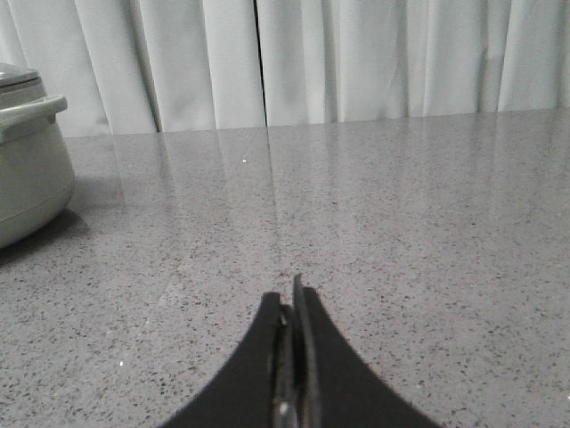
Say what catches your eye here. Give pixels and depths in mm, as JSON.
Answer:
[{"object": "pot", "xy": [27, 170], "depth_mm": 376}]

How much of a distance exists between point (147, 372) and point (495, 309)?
0.203 m

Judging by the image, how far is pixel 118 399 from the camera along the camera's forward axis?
224 millimetres

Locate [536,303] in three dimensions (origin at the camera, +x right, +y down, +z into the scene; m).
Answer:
(0.152, 0.060, 0.264)

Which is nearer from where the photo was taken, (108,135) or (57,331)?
(57,331)

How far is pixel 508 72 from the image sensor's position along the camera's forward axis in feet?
2.289

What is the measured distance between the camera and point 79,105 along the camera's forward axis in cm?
78.4

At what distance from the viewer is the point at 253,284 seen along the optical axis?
0.308 meters

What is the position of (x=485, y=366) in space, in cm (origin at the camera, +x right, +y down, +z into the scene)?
(10.3, 8.2, 22.3)

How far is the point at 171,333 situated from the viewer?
0.266 metres

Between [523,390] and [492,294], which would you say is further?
[492,294]

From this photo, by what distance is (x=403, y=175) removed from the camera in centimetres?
48.7

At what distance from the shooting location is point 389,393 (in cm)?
6.9

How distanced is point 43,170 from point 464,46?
615 millimetres

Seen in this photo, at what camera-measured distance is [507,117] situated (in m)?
0.689

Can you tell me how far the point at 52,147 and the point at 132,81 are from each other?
1.289 ft

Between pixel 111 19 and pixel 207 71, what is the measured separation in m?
0.167

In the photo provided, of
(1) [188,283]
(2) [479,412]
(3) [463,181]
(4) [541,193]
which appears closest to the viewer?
(2) [479,412]
